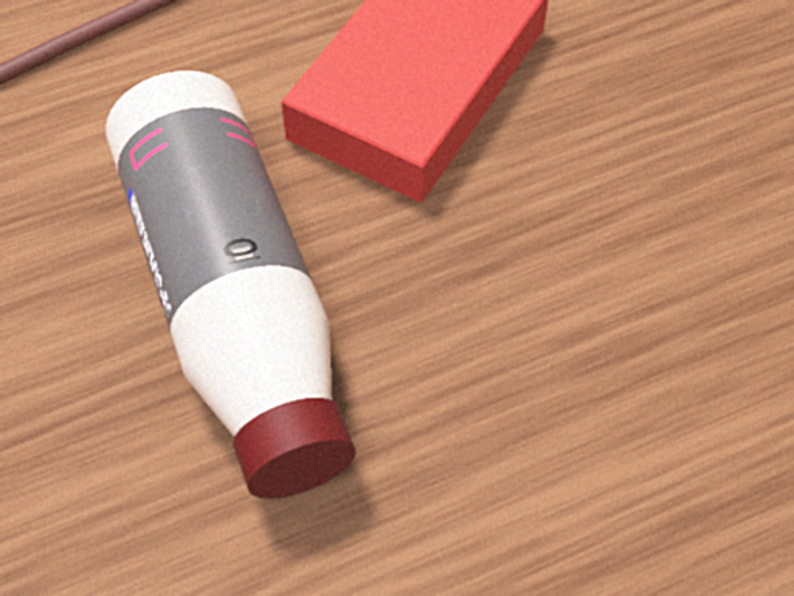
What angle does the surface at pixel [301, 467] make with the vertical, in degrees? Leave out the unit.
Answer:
0
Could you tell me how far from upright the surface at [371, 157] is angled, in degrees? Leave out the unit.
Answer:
0
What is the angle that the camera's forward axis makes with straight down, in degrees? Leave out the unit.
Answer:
31
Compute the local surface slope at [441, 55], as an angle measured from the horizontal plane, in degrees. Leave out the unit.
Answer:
0
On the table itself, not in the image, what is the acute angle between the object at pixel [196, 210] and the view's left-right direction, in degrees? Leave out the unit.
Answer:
69
